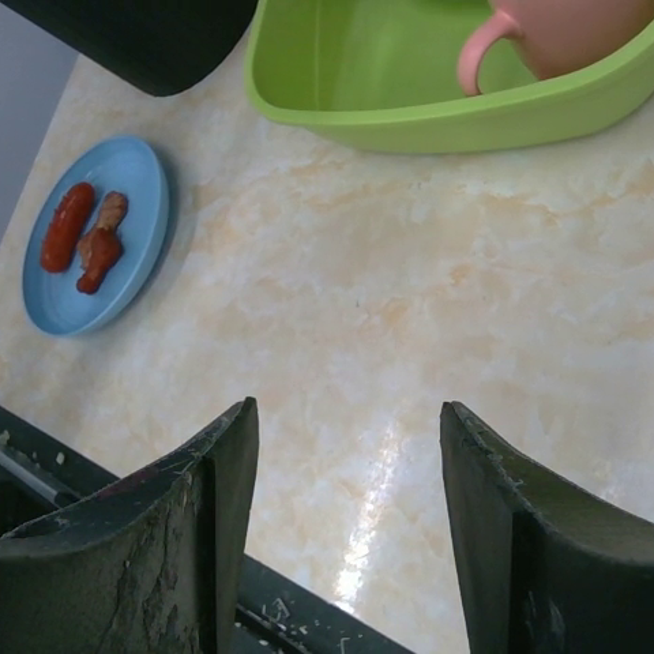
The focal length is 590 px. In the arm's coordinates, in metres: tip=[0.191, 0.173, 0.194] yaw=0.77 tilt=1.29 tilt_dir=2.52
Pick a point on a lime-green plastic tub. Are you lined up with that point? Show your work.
Lime-green plastic tub: pixel (349, 74)
Where the gripper would land if it went straight down: (544, 485)
Offset right in the picture ≈ -0.107 m
Offset up in the picture ≈ 0.307 m
Picture right, in the arm's axes = (cos(yaw), sin(yaw)) = (cos(0.77), sin(0.77)) = (0.718, 0.696)
Picture up, in the arm's axes = (-sin(yaw), cos(yaw)) = (-0.696, 0.718)
Move = offset right × picture right + offset up × picture up = -0.107 × (0.718, 0.696) + 0.307 × (-0.696, 0.718) = (-0.290, 0.146) m
New position = tip + move = (0.191, 0.173) + (-0.290, 0.146) = (-0.099, 0.319) m
Distance to move = √((-0.290)² + 0.146²) = 0.325 m
Lined up (within 0.02 m)? 0.325 ≥ 0.02, so no
